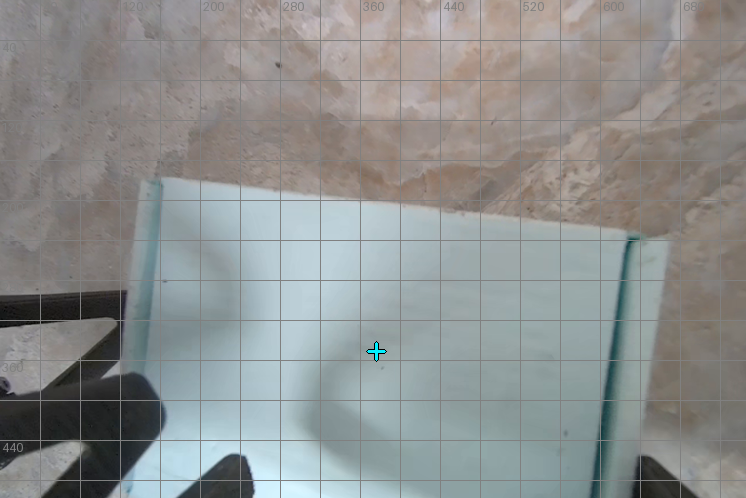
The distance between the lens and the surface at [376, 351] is 0.105 metres.
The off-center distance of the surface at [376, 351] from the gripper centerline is 0.013 metres to the left.
